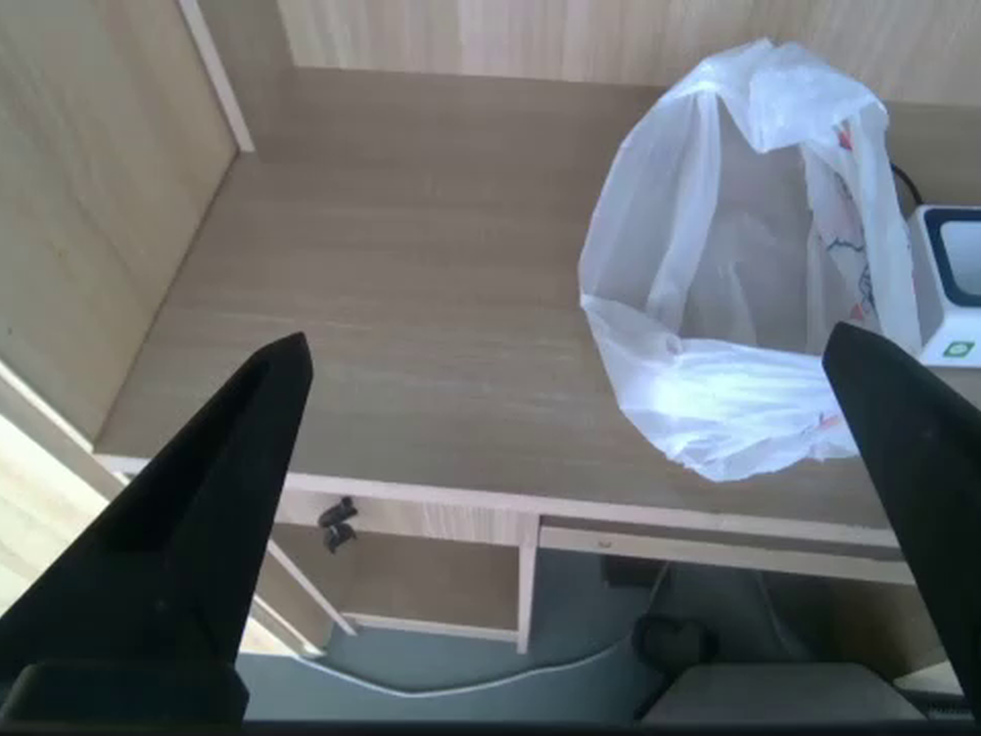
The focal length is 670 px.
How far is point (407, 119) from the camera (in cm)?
66.8
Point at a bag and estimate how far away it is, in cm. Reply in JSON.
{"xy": [746, 266], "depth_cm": 55.0}
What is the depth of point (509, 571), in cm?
101.6
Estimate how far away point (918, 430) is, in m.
0.101
